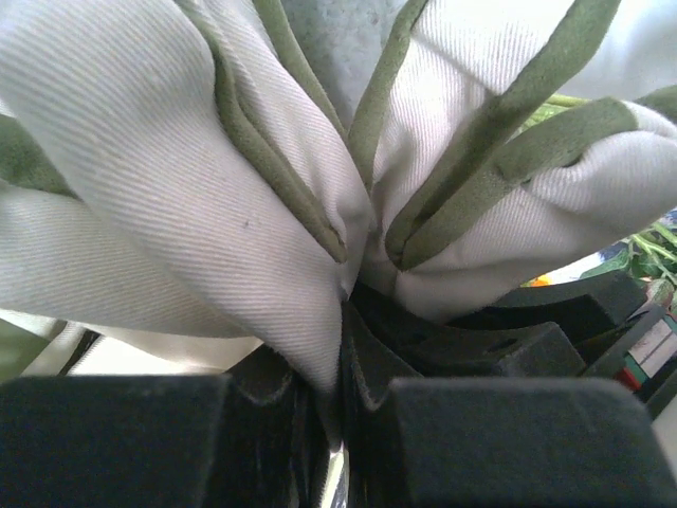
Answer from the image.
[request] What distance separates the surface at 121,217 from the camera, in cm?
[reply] About 7.1cm.
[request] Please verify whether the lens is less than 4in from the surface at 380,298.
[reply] No.
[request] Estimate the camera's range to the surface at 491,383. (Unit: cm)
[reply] About 3.3cm.
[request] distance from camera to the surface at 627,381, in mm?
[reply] About 95mm.
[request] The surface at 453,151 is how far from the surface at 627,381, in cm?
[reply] About 6.8cm.
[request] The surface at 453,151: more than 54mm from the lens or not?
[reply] Yes.
